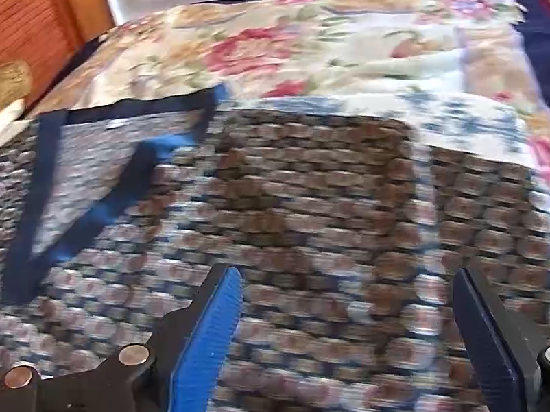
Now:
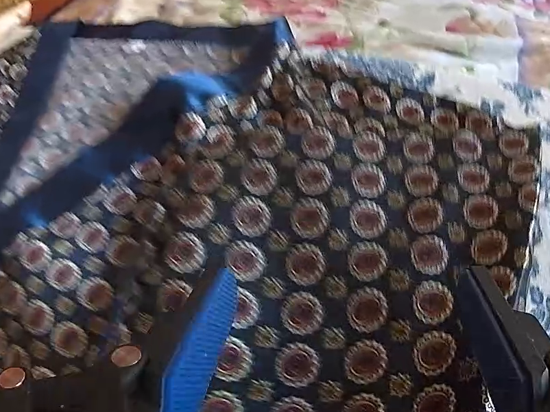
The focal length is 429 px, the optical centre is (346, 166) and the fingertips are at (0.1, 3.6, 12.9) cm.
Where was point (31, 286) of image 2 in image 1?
[68, 299]
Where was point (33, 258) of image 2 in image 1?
[66, 281]
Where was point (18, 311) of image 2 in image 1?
[59, 318]
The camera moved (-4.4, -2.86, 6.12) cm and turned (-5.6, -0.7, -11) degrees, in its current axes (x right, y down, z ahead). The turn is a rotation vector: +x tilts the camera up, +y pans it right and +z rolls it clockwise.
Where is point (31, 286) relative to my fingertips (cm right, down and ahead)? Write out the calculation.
Match in image 1: (68, 299)
Lens distortion: too large to triangulate
Depth by eye ≈ 14.9 cm
Right of the camera ≈ -14.2 cm
Down from the camera ≈ 5.4 cm
From the fingertips = (right, down, depth) - fingertips = (-14.2, 5.4, 14.9) - (0.1, 3.6, 12.9) = (-14.3, 1.8, 2.0) cm
Is that point where the fingertips would close? no
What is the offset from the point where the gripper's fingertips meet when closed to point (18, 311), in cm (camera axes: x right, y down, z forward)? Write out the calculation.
Match in image 1: (59, 318)
Lens distortion: too large to triangulate
Depth by eye ≈ 14.0 cm
Right of the camera ≈ -14.5 cm
Down from the camera ≈ 6.4 cm
From the fingertips = (right, down, depth) - fingertips = (-14.5, 6.4, 14.0) - (0.1, 3.6, 12.9) = (-14.6, 2.8, 1.1) cm
Is that point where the fingertips would close? no
